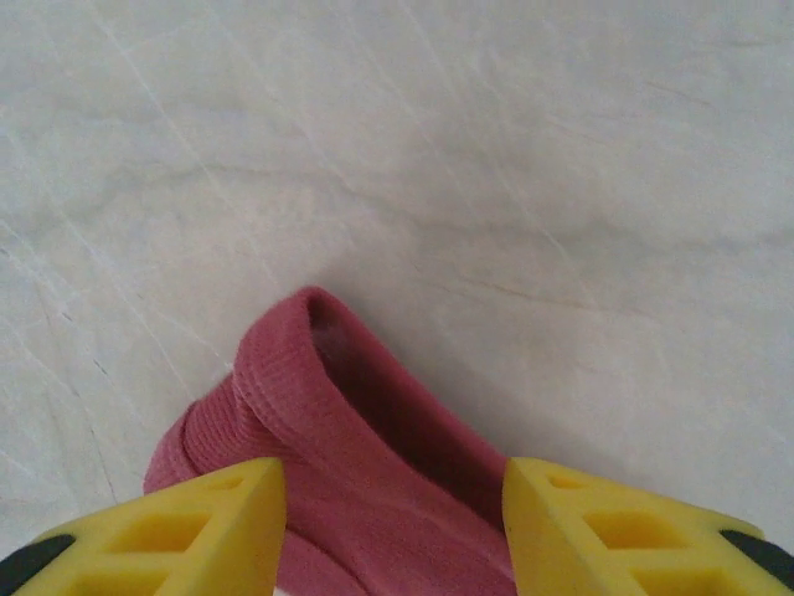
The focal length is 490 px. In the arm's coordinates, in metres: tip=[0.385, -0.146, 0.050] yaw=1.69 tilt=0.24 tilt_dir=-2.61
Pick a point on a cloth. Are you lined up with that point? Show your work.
Cloth: pixel (395, 487)
Spot straight below the gripper: (402, 427)
Offset right in the picture ≈ -0.001 m
Offset up in the picture ≈ -0.012 m
Picture right, in the arm's axes = (cos(yaw), sin(yaw)) = (cos(1.69), sin(1.69)) = (-0.119, 0.993)
Picture up, in the arm's axes = (-sin(yaw), cos(yaw)) = (-0.993, -0.119)
Move = offset right × picture right + offset up × picture up = -0.001 × (-0.119, 0.993) + (-0.012) × (-0.993, -0.119) = (0.012, 0.000) m
New position = tip + move = (0.385, -0.146) + (0.012, 0.000) = (0.397, -0.146) m
Length of the move = √(0.012² + 0.000²) = 0.012 m
Lined up (within 0.02 m)? 0.012 < 0.02, so yes
